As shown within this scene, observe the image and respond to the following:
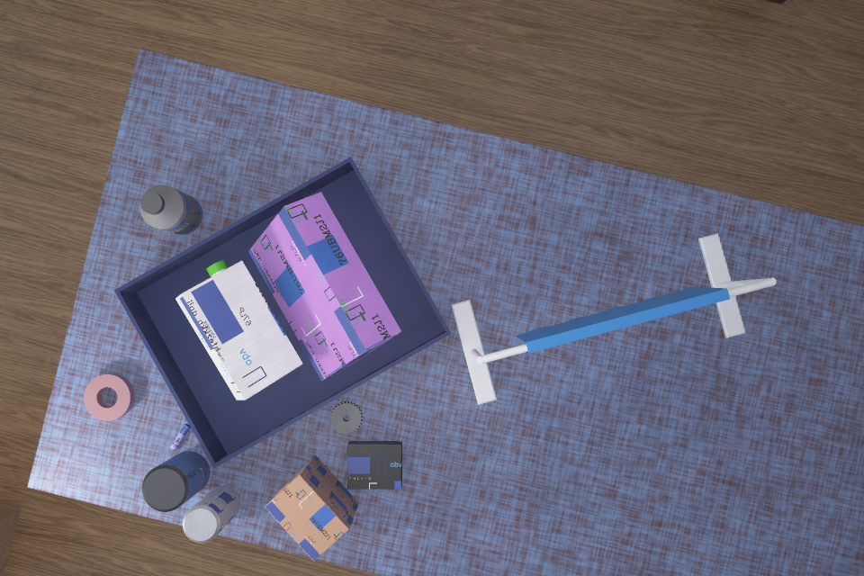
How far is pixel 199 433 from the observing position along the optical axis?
1232 mm

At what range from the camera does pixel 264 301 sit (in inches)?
46.93

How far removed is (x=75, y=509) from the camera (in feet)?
7.321

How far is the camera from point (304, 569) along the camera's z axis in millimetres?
2227

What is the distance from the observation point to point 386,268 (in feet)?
4.284

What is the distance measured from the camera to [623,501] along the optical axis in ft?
4.265

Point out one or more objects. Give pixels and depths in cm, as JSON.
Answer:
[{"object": "box", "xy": [239, 331], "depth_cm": 117.3}]

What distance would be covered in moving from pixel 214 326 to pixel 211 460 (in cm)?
21.2

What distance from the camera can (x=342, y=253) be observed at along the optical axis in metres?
1.149

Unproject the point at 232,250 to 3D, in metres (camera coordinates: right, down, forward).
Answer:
(-0.310, -0.058, 1.307)

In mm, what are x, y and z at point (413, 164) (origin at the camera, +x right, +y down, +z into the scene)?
(-29, -194, 1312)

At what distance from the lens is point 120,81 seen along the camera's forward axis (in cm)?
225.7

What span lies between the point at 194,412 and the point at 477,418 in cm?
42.9

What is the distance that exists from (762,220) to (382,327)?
24.76 inches

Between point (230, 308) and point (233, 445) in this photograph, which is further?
point (233, 445)

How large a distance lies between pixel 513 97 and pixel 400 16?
37.6 cm

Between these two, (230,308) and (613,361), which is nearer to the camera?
(230,308)
